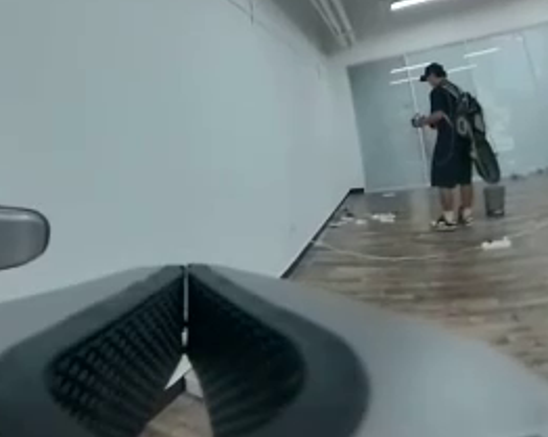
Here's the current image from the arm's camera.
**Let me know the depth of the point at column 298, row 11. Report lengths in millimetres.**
About 3650 millimetres

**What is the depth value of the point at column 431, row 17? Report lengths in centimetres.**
About 462.0 centimetres

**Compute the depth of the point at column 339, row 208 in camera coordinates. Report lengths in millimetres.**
About 4963 millimetres

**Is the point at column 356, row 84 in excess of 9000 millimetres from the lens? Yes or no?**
No

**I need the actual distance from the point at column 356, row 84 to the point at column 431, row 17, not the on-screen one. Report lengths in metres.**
About 1.769 metres

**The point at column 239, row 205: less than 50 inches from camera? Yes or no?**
No

